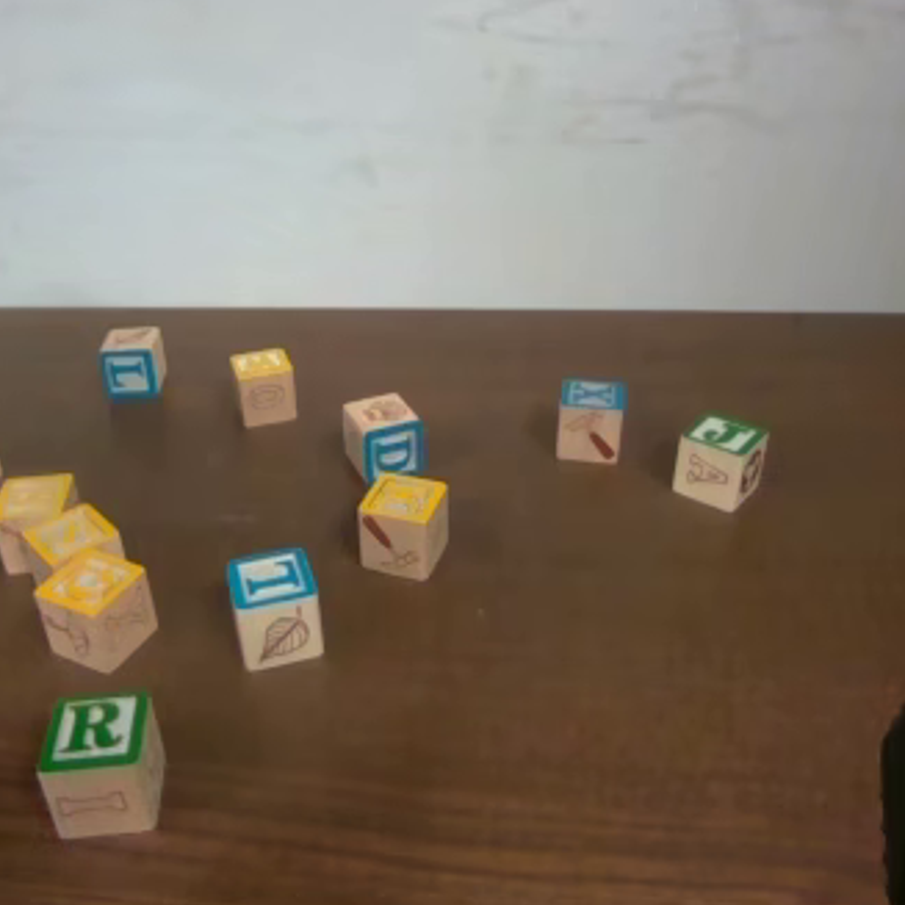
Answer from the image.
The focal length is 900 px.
After trading the spots of the cube located at (x=269, y=577) and the block located at (x=98, y=770), which way would the cube located at (x=269, y=577) have moved in the picture, right or left?
A. right
B. left

B.

After mirroring the image left-to-right, on which side of the gripper, right or left, would the cube located at (x=269, y=577) sit?
A. right
B. left

A.

Would at least one of these be false in the camera view: 'the block located at (x=98, y=770) is left of the gripper', 'the gripper is right of the block located at (x=98, y=770)'?
A. no
B. yes

A.

